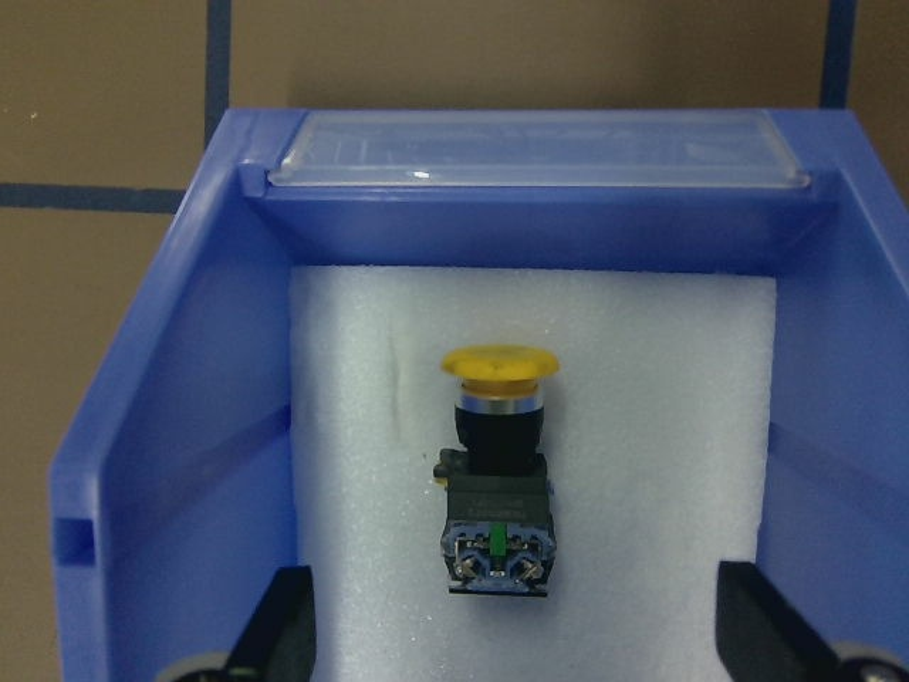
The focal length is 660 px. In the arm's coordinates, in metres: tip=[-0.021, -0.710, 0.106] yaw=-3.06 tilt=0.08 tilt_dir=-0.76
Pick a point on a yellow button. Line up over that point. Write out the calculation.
Yellow button: pixel (497, 469)
Spot straight below the gripper: (506, 513)
Gap right in the image ≈ -0.003 m
Gap up in the image ≈ 0.014 m
Image right, in the arm's axes = (cos(yaw), sin(yaw)) = (cos(-3.06), sin(-3.06)) = (-0.997, -0.082)
Image up, in the arm's axes = (-sin(yaw), cos(yaw)) = (0.082, -0.997)
Move = gap right × image right + gap up × image up = -0.003 × (-0.997, -0.082) + 0.014 × (0.082, -0.997) = (0.004, -0.014) m
New position = tip + move = (-0.021, -0.710) + (0.004, -0.014) = (-0.017, -0.724) m
Distance to move = √(0.004² + (-0.014)²) = 0.015 m
Lined up to begin with (within 0.02 m)? 0.015 < 0.02, so yes
